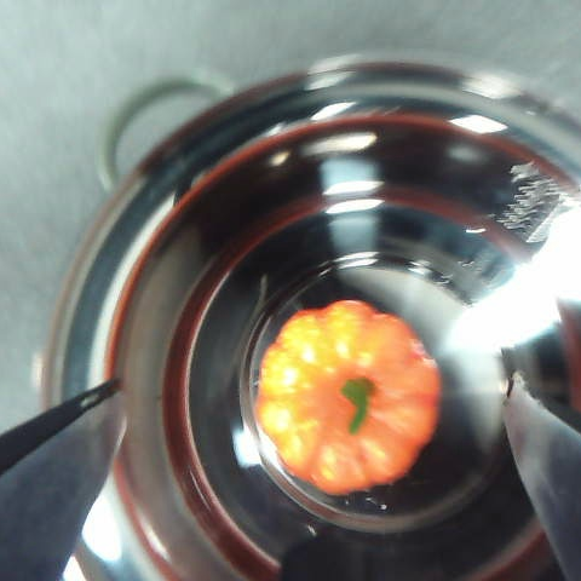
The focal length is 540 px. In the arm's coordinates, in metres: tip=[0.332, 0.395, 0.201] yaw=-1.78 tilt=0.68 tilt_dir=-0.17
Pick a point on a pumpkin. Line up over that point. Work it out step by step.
Pumpkin: at (350, 396)
Spot straight below the gripper: (320, 417)
Gap right in the picture ~ 0.011 m
Gap up in the picture ~ 0.007 m
Picture right, in the arm's axes = (cos(yaw), sin(yaw)) = (cos(-1.78), sin(-1.78)) = (-0.208, -0.978)
Picture up, in the arm's axes = (-sin(yaw), cos(yaw)) = (0.978, -0.208)
Move = gap right * picture right + gap up * picture up = 0.011 * (-0.208, -0.978) + 0.007 * (0.978, -0.208) = (0.005, -0.012) m
Goal = tip + move = (0.332, 0.395) + (0.005, -0.012) = (0.337, 0.383) m
Distance to move = sqrt(0.005**2 + (-0.012)**2) = 0.013 m
Already lined up (within 0.02 m)? 0.013 < 0.02, so yes
